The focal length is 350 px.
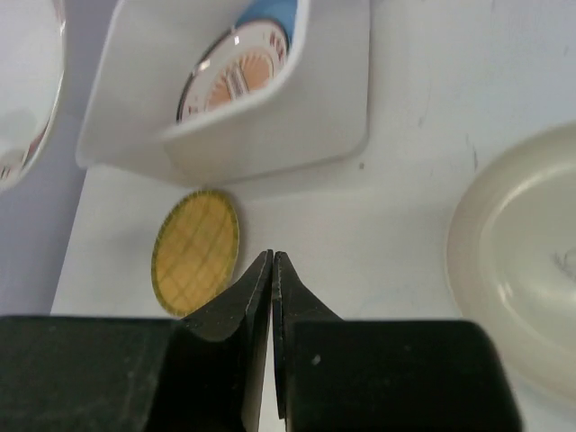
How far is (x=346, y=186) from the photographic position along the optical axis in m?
0.38

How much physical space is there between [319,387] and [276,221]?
0.40 m

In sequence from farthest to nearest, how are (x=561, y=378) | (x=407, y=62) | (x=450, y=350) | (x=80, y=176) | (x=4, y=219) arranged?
1. (x=80, y=176)
2. (x=4, y=219)
3. (x=407, y=62)
4. (x=561, y=378)
5. (x=450, y=350)

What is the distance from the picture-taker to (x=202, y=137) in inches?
12.77

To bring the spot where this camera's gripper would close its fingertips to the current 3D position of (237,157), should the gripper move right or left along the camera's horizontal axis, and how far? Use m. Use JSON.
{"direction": "left", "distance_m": 0.050}

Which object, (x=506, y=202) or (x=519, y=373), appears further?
(x=506, y=202)

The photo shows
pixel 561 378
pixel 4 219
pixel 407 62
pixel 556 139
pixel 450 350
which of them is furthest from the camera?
pixel 4 219

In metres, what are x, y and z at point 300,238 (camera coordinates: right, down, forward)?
(0.014, 0.019, 0.404)

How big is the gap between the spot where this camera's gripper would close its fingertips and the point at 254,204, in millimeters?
317

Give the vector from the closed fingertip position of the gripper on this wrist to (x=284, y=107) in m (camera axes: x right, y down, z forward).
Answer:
(0.004, -0.108, 0.134)

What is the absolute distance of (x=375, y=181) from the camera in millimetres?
365

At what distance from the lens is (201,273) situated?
47.6 centimetres

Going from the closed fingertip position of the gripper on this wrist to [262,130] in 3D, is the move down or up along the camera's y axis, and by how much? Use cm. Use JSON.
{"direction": "up", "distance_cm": 9.8}

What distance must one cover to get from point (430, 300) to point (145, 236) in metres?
0.47

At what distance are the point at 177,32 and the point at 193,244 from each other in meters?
0.32

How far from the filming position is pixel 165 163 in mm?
407

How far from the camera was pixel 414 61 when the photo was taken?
37.6 cm

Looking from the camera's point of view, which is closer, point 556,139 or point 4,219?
point 556,139

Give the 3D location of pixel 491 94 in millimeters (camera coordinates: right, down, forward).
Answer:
(185, -115, 318)

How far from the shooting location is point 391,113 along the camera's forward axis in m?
0.38

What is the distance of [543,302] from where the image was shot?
255mm

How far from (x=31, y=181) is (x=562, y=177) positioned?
3.041 feet

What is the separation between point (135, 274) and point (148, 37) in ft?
1.22

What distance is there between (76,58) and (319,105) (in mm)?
576

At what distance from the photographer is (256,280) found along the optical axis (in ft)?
0.35

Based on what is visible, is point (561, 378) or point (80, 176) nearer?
point (561, 378)

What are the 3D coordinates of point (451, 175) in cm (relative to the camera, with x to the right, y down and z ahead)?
(14.9, -4.2, 32.0)
